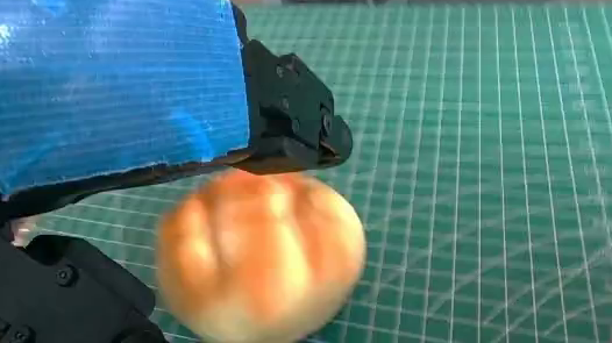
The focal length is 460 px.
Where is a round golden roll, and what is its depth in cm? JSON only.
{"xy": [258, 258], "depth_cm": 14.5}
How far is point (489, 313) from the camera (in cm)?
17.4
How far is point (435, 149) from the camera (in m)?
0.23
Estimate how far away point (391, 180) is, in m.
0.22
